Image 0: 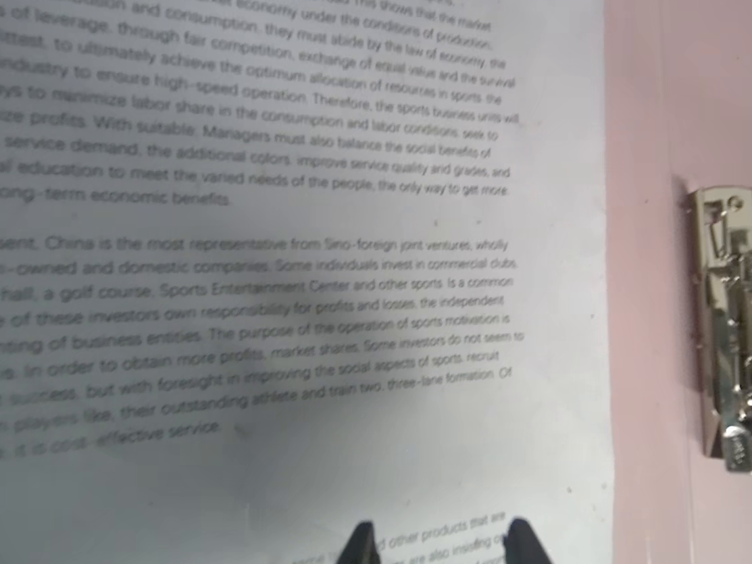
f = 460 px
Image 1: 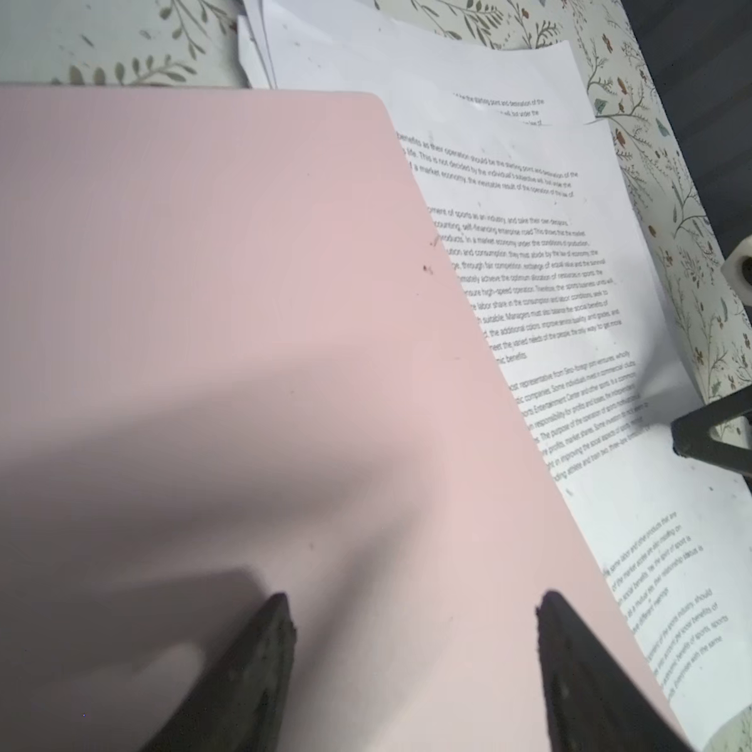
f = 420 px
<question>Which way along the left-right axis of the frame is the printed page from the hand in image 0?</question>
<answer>left</answer>
